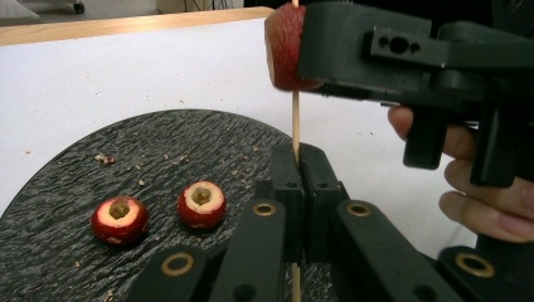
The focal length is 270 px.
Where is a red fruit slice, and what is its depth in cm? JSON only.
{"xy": [200, 199], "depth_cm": 17.9}
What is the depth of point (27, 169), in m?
0.195
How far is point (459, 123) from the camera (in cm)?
13.3
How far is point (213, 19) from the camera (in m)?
0.451
